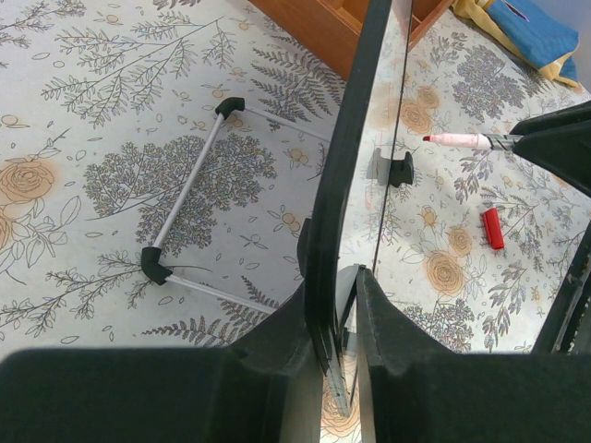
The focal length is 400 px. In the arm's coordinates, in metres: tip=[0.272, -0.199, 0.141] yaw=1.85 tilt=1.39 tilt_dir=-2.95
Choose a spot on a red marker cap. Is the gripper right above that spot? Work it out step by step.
Red marker cap: pixel (490, 216)
Where the gripper would land: (260, 344)
Offset right in the image ≈ 0.213 m
Offset up in the image ≈ 0.141 m
Image right, in the arm's axes = (cos(yaw), sin(yaw)) = (cos(1.85), sin(1.85)) = (-0.276, 0.961)
Image up, in the arm's axes = (-sin(yaw), cos(yaw)) = (-0.961, -0.276)
Move = offset right * image right + offset up * image up = 0.213 * (-0.276, 0.961) + 0.141 * (-0.961, -0.276) = (-0.194, 0.166) m
Target = tip + move = (0.272, -0.199) + (-0.194, 0.166) = (0.078, -0.033) m
Length of the move = sqrt((-0.194)^2 + 0.166^2) = 0.255 m
Lined up (within 0.02 m)? 0.255 >= 0.02, so no
